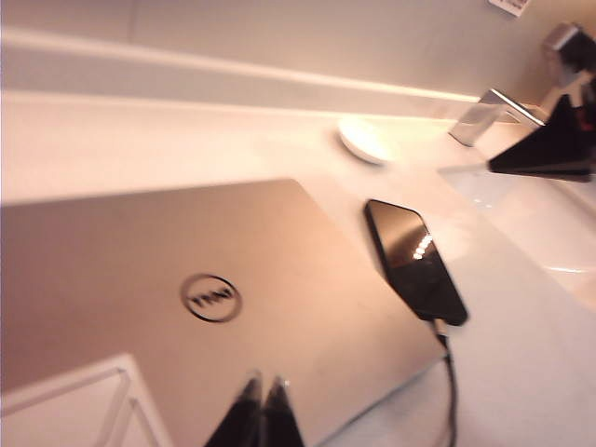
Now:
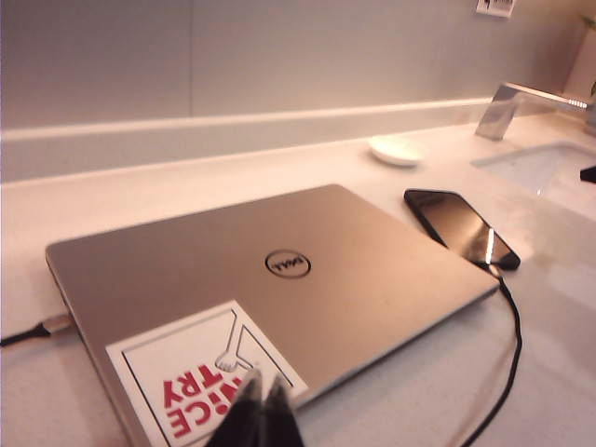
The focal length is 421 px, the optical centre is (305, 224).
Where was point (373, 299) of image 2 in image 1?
[305, 365]
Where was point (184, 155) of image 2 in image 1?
[114, 94]
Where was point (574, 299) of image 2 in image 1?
[510, 373]
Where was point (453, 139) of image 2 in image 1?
[426, 135]
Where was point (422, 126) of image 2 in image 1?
[398, 112]
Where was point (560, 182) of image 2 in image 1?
[516, 211]
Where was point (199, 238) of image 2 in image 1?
[102, 240]
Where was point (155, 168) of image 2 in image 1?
[70, 104]
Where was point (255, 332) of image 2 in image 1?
[149, 412]
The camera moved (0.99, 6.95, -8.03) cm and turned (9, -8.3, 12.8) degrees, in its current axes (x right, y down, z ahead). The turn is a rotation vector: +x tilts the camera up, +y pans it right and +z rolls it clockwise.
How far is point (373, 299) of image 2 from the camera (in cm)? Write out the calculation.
Same point in image 1: (305, 365)
Lens distortion: small
With the camera's turn undone = (305, 365) rotated by (-9, 8.3, -12.8) degrees = (410, 435)
Parallax in y = 435 - 299 = 136 px
Pixels from centre = 435 - 224 = 211 px
Depth = (focal length * move down - pixels from centre * move ahead) / parallax = (421 * 6.95 - 211 * (-8.03)) / 136 = (2925.95 - (-1694.33)) / 136 = 4620.28 / 136 = 34.0 cm
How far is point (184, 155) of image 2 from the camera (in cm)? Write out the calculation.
Same point in image 1: (114, 94)
Lens distortion: small
With the camera's turn undone = (114, 94) rotated by (-9, 8.3, -12.8) degrees = (172, 203)
Parallax in y = 203 - 155 = 48 px
Pixels from centre = 203 - 224 = -21 px
Depth = (focal length * move down - pixels from centre * move ahead) / parallax = (421 * 6.95 - (-21) * (-8.03)) / 48 = (2925.95 - 168.63) / 48 = 2757.32 / 48 = 57.4 cm
